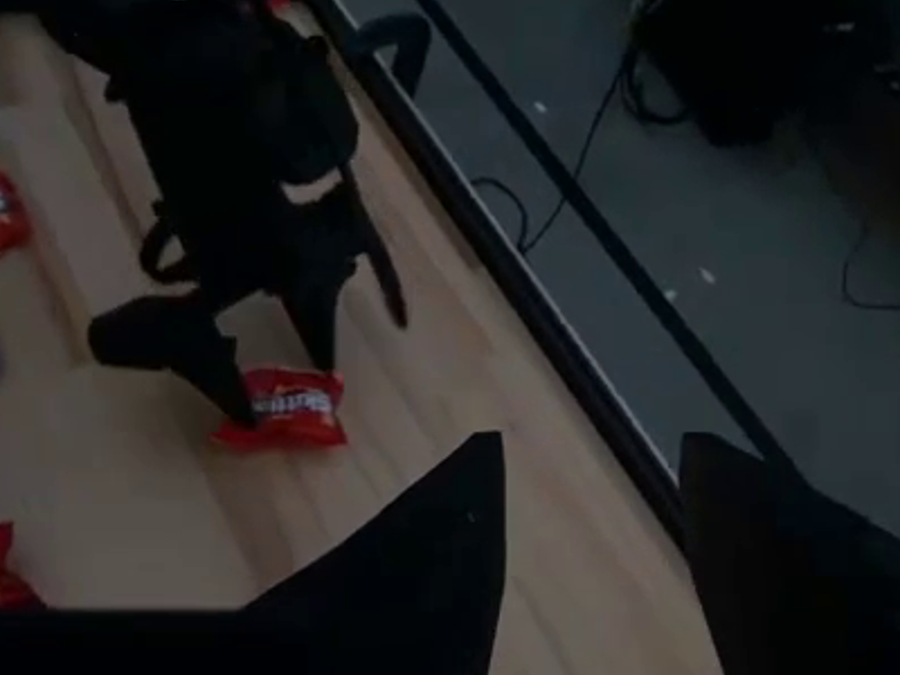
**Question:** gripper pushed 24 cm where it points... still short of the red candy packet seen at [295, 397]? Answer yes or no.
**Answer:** Yes

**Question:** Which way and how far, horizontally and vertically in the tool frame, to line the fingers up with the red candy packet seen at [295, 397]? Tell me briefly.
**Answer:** You'd move 16.8 cm to the left and 15.3 cm down.

